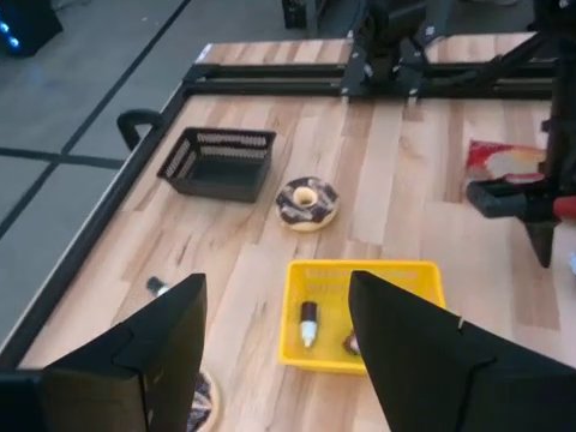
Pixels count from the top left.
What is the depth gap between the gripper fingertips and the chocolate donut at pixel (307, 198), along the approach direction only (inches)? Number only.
16.0
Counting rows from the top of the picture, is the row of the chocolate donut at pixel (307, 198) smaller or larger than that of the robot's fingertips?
Smaller.
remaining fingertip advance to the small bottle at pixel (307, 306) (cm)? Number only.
27.9
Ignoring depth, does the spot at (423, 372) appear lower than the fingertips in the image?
Yes.
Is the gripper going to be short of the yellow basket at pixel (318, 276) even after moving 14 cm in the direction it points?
Yes.
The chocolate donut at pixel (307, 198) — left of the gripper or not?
No.
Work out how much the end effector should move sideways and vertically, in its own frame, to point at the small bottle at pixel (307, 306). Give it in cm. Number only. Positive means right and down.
(5.6, 18.4)
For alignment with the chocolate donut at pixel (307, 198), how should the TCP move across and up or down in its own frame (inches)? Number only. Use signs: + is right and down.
(2.7, 3.8)
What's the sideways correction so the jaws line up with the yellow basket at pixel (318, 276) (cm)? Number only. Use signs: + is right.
6.9
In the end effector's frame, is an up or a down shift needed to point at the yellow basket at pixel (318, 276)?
down
